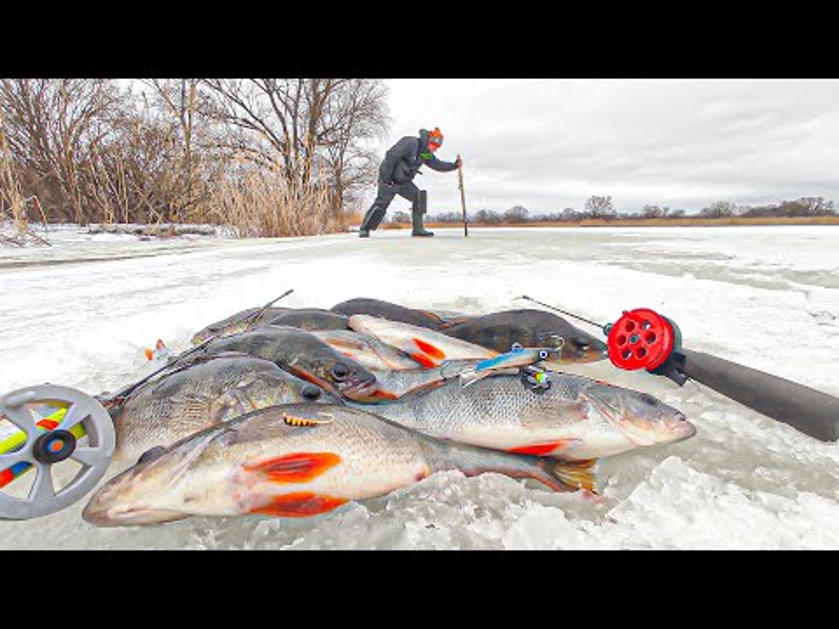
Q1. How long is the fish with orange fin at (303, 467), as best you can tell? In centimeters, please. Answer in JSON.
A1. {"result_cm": 28.5}

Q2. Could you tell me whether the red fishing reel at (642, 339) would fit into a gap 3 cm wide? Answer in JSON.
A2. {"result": false}

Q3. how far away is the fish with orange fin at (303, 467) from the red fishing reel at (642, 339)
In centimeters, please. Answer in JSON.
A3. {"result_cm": 30.6}

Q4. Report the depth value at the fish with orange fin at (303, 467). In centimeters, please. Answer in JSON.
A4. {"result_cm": 28.1}

